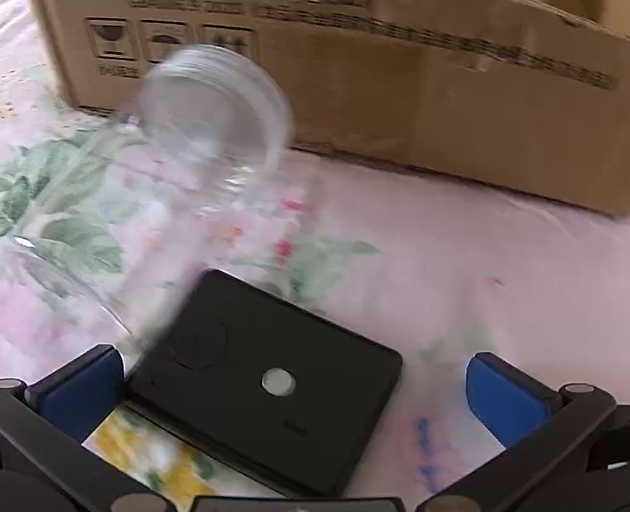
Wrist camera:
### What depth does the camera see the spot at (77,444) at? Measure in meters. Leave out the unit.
0.070

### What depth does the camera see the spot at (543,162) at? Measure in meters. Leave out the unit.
0.177

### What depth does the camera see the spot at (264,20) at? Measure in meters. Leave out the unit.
0.160

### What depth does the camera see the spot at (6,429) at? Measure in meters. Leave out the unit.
0.070

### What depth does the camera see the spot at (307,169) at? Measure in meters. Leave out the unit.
0.199

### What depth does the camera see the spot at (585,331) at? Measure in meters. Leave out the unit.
0.164

